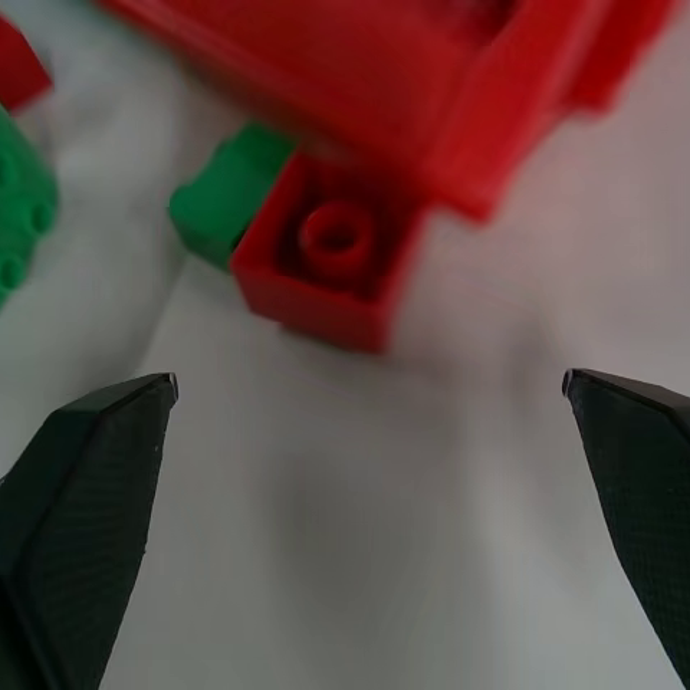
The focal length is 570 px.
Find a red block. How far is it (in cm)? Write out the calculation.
Position in the image: (319, 265)
Opposite edges: (250, 226), (405, 278)
Apparent span = sqrt((405 - 250)^2 + (278 - 226)^2) = 163 px
Actual span ≈ 3.2 cm
Depth = focal length * actual span / apparent span = 570 * 3.2 / 163 = 11.2 cm
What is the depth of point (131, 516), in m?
0.079
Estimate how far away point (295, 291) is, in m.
0.109
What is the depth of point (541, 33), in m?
0.094
